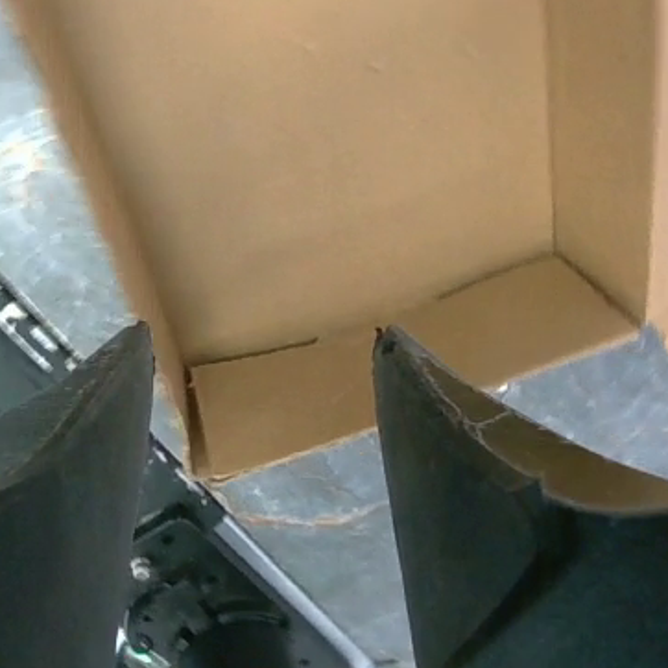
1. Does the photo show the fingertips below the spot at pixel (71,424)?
No.
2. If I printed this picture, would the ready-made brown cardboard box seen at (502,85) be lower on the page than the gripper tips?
No.
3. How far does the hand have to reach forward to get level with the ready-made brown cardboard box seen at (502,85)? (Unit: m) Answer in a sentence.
Along where the gripper points, the separation between its tips and the ready-made brown cardboard box seen at (502,85) is 0.15 m.
